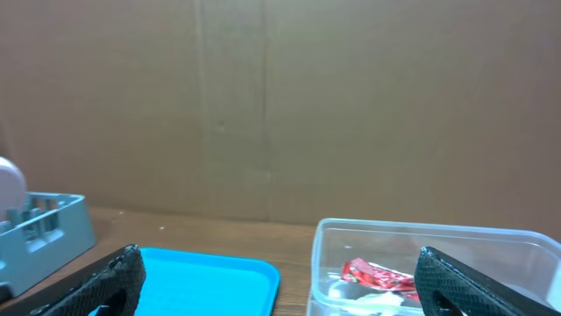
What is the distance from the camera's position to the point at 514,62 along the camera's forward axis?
0.503m

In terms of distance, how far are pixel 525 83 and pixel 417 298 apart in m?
0.433

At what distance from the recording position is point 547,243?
1.245ft

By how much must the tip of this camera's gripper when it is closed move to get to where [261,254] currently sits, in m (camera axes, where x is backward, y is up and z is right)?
(-0.450, -0.153, -0.031)

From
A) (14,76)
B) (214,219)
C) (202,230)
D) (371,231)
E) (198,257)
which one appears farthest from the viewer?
(14,76)

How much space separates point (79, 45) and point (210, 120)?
0.376m

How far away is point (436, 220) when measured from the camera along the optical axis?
0.600 m

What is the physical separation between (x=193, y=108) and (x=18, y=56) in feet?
1.648

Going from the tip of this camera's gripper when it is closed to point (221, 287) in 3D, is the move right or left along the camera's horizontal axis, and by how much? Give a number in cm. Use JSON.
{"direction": "left", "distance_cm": 9.0}

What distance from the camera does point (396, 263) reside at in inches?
18.09

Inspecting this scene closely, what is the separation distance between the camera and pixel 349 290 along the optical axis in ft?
1.270

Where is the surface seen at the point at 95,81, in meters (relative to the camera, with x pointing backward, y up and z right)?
(-0.697, 0.187, -0.452)

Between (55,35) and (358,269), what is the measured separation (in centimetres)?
84.9

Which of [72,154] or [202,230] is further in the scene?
[72,154]

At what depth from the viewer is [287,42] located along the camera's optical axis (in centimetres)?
57.5

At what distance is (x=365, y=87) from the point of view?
566 mm

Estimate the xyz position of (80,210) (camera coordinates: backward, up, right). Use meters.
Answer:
(-0.550, -0.104, -0.386)

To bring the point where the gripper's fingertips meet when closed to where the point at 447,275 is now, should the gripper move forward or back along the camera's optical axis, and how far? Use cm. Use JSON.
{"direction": "back", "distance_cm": 1.7}

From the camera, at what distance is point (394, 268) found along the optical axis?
1.525 ft

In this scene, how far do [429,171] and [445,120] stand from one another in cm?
10.6

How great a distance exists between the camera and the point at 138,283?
0.305 ft

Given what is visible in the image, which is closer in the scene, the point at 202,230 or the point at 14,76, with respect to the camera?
the point at 202,230

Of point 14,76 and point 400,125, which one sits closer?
point 400,125

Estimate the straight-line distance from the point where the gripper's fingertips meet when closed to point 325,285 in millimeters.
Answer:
391

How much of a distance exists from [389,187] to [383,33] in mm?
308

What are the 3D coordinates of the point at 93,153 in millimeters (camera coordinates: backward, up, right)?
(-757, 10, -495)

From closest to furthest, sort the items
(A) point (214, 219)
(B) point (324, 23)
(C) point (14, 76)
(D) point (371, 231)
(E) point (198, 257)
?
1. (D) point (371, 231)
2. (E) point (198, 257)
3. (B) point (324, 23)
4. (A) point (214, 219)
5. (C) point (14, 76)
